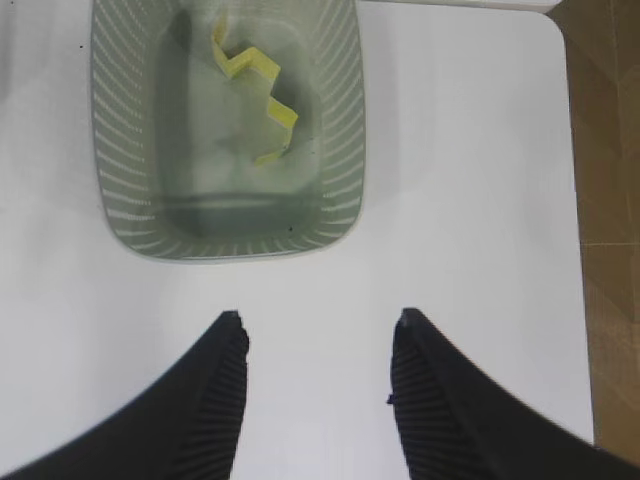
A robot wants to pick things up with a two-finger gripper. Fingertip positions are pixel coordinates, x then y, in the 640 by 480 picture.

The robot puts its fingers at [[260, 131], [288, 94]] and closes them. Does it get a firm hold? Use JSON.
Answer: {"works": true}

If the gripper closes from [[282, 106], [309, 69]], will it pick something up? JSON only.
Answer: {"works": false, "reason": "finger_hits_object"}

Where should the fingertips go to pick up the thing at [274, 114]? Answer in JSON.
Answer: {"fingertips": [[271, 131], [289, 103]]}

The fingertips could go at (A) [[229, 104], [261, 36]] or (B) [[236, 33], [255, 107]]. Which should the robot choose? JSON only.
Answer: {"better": "A", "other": "blocked"}

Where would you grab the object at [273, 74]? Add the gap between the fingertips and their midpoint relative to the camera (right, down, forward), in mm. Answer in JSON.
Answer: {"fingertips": [[202, 65], [300, 75]], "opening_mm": 73, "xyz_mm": [-52, -114, 371]}

